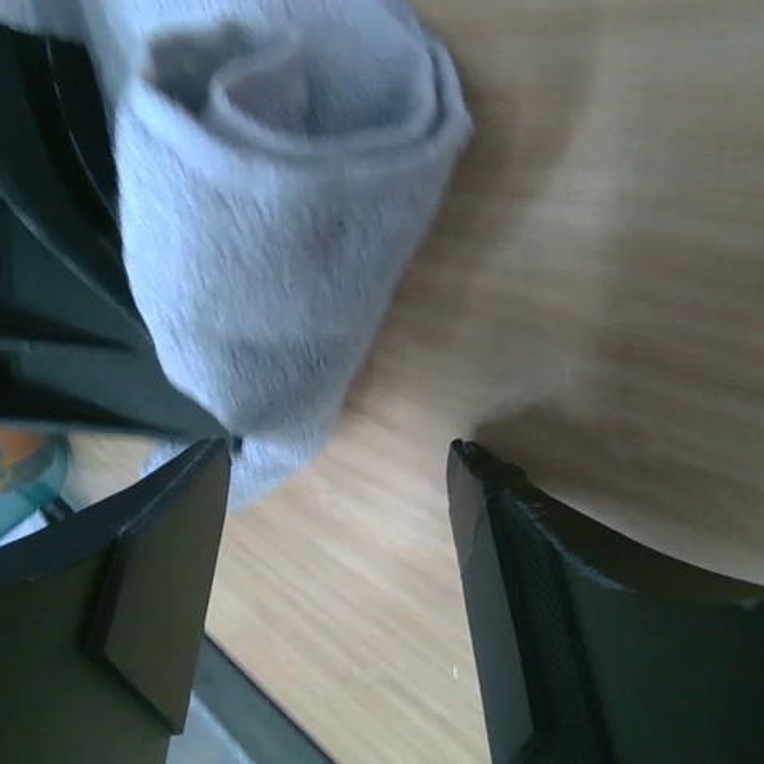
Forward distance along the gripper's axis, fingertips to the grey towel near 293,80 (m)? Answer in a sentence.
Depth-wise, along the approach, the grey towel near 293,80 lies in front of the fingers by 0.031 meters.
Estimate the left/right move needed to align the gripper with the grey towel near 293,80. In m, please. Answer in a sentence.
Measured left/right from the fingertips, the grey towel near 293,80 sits 0.007 meters to the left.
